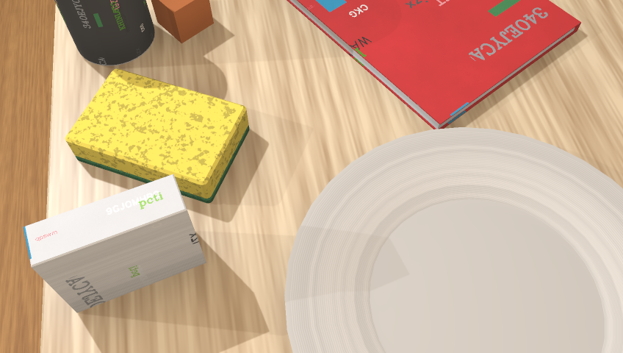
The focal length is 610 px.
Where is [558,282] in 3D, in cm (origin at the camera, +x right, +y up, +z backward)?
(16.3, -6.9, -39.9)

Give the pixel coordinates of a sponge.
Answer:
(160, 133)

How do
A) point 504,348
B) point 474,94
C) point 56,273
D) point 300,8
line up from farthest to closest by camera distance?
point 300,8
point 474,94
point 504,348
point 56,273

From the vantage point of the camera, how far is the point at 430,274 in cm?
40.2

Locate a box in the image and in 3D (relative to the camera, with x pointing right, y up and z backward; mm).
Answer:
(115,244), at (-112, -39, -345)

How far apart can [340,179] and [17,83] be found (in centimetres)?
154.4

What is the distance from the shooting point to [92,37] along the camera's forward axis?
1.548ft

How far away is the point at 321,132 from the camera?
0.47m

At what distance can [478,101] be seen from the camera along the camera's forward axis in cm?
48.2

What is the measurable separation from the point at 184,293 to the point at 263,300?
53 millimetres

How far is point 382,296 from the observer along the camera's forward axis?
394mm

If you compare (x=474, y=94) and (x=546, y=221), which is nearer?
(x=546, y=221)

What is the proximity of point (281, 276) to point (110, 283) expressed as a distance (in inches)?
4.28

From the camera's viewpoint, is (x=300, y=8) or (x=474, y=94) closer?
(x=474, y=94)

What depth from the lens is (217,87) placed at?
492 mm

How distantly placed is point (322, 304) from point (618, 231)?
0.21 m

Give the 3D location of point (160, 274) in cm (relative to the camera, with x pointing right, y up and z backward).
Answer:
(-9.9, -6.4, -39.7)

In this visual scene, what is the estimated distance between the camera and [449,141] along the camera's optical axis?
44.5cm

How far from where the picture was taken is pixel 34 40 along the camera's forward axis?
1781 mm
